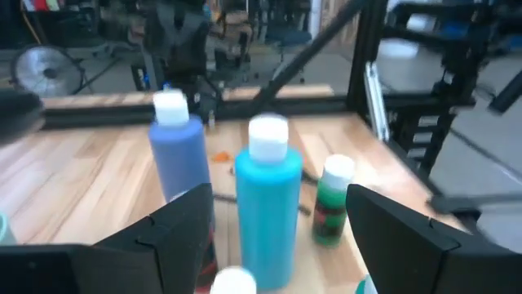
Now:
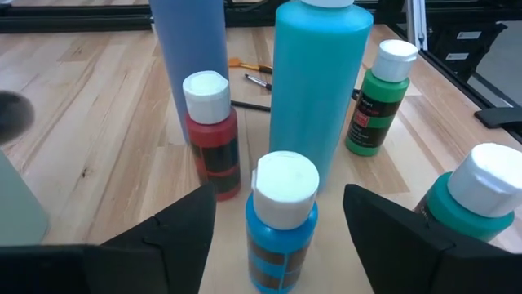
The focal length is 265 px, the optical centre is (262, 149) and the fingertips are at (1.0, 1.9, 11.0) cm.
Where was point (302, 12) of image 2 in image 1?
[255, 165]
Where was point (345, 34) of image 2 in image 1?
[285, 180]
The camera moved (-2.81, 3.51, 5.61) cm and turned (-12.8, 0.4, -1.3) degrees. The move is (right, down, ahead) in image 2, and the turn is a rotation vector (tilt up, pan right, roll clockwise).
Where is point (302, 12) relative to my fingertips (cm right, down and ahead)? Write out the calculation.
Same point in image 1: (255, 165)
Lens distortion: small
Without the rotation = (255, 165) rotated by (12.8, -0.4, 1.3) degrees = (253, 105)
Parallax in y = 105 - 12 = 93 px
Pixels from centre = 105 - 149 = -44 px
Depth = (focal length * move down - pixels from centre * move ahead) / parallax = (265 * 3.51 - (-44) * 5.61) / 93 = (930.15 - (-246.84)) / 93 = 1176.99 / 93 = 12.7 cm
Right of the camera = (x - centre x) * depth / focal length = (302 - 262) * 12.7 / 265 = 1.9 cm
Down from the camera = (y - centre y) * depth / focal length = (12 - 149) * 12.7 / 265 = -6.6 cm
Offset = (right, down, depth) - fingertips = (1.9, -6.6, 12.7) - (1.0, 1.9, 11.0) = (0.9, -8.5, 1.7) cm
Would the fingertips close on that exact spot? no
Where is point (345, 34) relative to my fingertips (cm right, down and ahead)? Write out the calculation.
Same point in image 1: (285, 180)
Lens distortion: small
Without the rotation = (285, 180) rotated by (12.8, -0.4, 1.3) degrees = (283, 121)
Parallax in y = 121 - 34 = 87 px
Pixels from centre = 121 - 149 = -28 px
Depth = (focal length * move down - pixels from centre * move ahead) / parallax = (265 * 3.51 - (-28) * 5.61) / 87 = (930.15 - (-157.08)) / 87 = 1087.23 / 87 = 12.5 cm
Right of the camera = (x - centre x) * depth / focal length = (345 - 262) * 12.5 / 265 = 3.9 cm
Down from the camera = (y - centre y) * depth / focal length = (34 - 149) * 12.5 / 265 = -5.4 cm
Offset = (right, down, depth) - fingertips = (3.9, -5.4, 12.5) - (1.0, 1.9, 11.0) = (2.9, -7.3, 1.5) cm
Would the fingertips close on that exact spot? no
